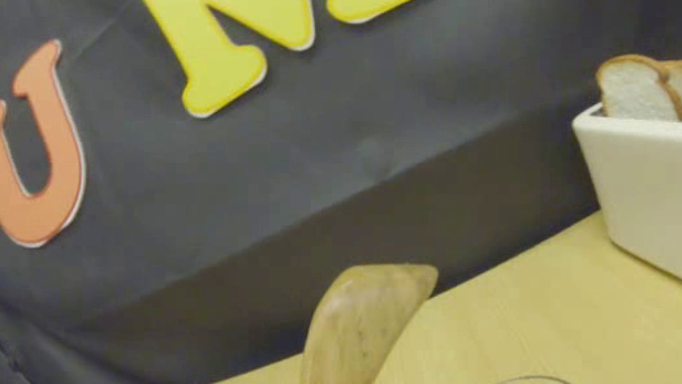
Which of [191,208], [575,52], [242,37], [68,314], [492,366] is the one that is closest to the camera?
[492,366]

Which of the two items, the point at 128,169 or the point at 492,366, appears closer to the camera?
the point at 492,366

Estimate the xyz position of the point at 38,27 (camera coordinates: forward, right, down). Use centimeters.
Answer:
(49.1, -45.1, -31.2)

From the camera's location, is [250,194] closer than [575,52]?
No

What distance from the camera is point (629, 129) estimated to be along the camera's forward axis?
304 millimetres

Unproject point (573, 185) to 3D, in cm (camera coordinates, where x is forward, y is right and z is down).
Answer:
(45.6, 27.4, -1.9)

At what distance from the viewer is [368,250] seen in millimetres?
502

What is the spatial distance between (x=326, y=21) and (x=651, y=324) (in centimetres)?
45.9

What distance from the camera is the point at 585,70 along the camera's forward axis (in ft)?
1.295

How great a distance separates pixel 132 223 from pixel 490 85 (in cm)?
48.1

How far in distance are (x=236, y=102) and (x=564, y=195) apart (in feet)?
1.307

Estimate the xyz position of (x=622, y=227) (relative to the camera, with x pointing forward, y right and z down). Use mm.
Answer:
(377, 294, 29)

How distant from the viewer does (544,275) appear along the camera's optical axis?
1.458ft

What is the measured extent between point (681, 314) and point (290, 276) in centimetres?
44.3

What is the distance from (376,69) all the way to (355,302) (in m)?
0.373

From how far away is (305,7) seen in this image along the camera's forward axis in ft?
1.386

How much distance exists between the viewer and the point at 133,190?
0.519m

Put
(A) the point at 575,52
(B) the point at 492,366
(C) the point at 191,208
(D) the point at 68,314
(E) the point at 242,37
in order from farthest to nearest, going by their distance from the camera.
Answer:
1. (D) the point at 68,314
2. (C) the point at 191,208
3. (E) the point at 242,37
4. (A) the point at 575,52
5. (B) the point at 492,366

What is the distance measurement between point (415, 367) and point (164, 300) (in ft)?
1.211

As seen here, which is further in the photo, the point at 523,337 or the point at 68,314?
the point at 68,314

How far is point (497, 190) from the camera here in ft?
1.516

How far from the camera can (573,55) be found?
15.38 inches

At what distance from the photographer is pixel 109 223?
537mm
